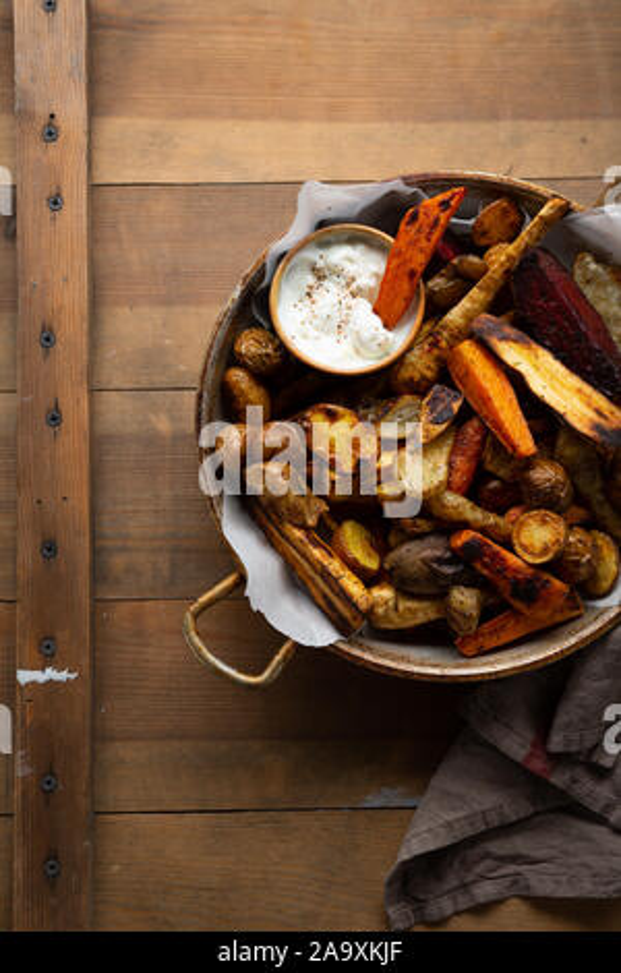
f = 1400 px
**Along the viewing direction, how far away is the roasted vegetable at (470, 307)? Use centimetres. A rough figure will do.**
about 86 centimetres

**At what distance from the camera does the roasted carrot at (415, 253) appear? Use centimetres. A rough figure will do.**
about 85 centimetres

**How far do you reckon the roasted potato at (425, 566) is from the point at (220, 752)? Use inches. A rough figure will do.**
about 9 inches

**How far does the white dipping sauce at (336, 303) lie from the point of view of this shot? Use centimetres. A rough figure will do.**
about 87 centimetres

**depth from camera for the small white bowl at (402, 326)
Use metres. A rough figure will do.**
about 0.87 metres

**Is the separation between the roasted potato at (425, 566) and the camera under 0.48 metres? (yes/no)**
no

